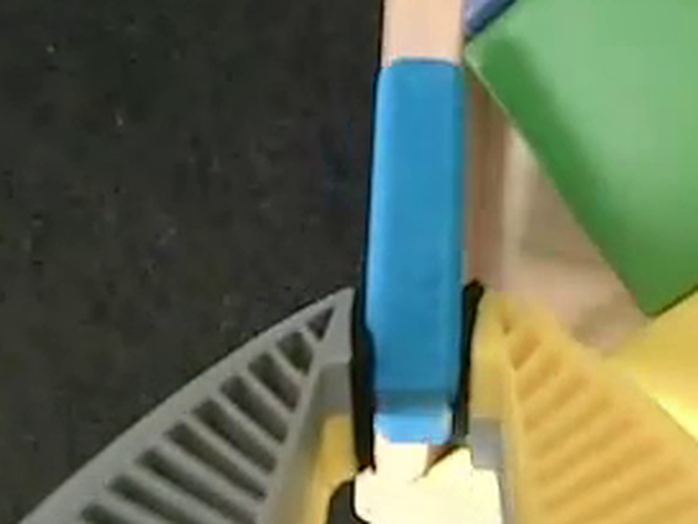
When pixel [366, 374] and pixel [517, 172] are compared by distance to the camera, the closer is pixel [366, 374].
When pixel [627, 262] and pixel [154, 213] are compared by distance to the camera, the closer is pixel [627, 262].
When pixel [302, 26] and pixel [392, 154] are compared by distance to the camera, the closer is pixel [392, 154].
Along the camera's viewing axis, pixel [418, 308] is 124 mm out.
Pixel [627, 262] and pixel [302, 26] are 56 mm apart.
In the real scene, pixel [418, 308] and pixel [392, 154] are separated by 18 mm, point to point.
